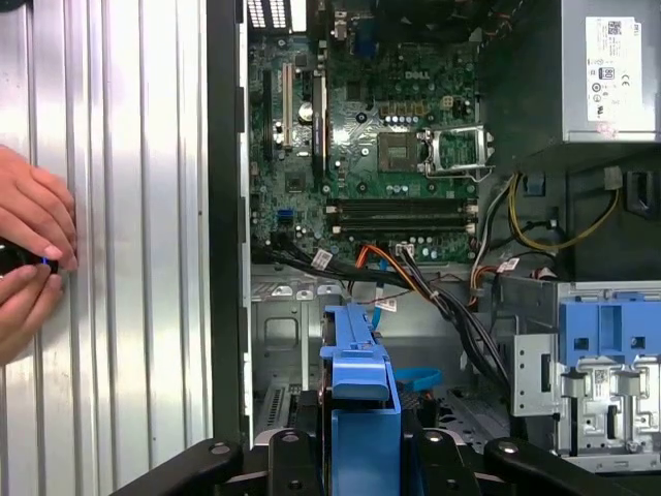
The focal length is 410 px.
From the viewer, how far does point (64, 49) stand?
0.441 m

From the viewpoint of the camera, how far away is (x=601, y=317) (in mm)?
296

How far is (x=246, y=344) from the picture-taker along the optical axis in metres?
0.285

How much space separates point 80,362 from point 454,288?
41.9 cm

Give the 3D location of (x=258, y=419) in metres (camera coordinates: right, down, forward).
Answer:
(-0.062, 0.150, 0.368)

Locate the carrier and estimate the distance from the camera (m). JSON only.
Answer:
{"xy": [360, 385], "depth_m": 0.124}

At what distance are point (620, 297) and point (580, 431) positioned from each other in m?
0.105

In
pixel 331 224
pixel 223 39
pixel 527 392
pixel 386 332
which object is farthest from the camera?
pixel 386 332

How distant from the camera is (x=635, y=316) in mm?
294

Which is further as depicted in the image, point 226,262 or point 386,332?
point 386,332

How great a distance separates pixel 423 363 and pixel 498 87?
30.1 centimetres

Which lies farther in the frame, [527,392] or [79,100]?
[79,100]

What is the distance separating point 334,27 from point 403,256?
0.799 ft

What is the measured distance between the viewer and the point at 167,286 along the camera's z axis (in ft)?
1.470

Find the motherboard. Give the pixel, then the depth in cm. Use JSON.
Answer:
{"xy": [360, 134], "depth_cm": 43.7}

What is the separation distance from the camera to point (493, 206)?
1.435ft

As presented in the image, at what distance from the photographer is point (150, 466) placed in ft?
1.477

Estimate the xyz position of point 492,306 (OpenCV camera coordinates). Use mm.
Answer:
(152, 50, 379)

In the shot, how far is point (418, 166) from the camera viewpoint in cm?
43.9
